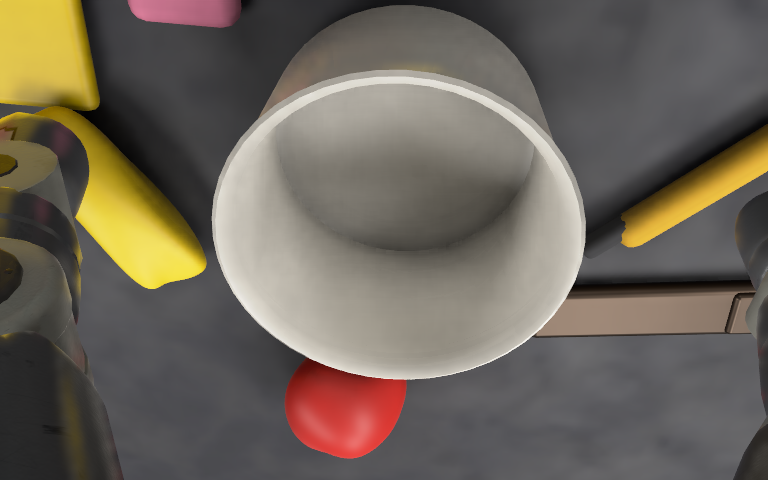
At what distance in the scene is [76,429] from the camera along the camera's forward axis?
0.083m

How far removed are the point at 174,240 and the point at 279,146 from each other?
55 mm

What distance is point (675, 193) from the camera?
0.232 m

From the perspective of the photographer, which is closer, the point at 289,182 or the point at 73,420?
the point at 73,420

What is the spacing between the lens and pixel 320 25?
0.216 meters

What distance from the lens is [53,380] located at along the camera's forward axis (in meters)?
0.087

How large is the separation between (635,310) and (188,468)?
25.4 cm

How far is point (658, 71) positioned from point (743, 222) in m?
0.083

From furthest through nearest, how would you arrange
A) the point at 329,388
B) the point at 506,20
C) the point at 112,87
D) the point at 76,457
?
the point at 329,388 → the point at 112,87 → the point at 506,20 → the point at 76,457

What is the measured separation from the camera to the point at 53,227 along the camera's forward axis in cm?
12.1

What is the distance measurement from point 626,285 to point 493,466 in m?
0.135

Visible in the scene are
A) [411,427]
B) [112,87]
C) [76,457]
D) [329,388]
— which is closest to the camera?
[76,457]

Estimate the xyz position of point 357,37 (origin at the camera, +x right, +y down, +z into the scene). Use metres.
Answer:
(-0.008, -0.058, 0.184)

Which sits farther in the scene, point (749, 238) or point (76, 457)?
point (749, 238)

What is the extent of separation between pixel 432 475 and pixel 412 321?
0.528 feet

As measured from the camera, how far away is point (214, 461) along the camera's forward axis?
35.5cm

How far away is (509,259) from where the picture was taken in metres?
0.223

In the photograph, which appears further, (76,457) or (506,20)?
(506,20)

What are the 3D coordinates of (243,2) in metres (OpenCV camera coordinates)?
(-0.047, -0.079, 0.213)

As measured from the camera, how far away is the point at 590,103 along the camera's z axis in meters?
0.225

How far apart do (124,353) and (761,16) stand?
297 millimetres

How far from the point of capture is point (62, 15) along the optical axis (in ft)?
0.692

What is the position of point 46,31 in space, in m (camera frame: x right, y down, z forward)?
(-0.113, -0.070, 0.214)
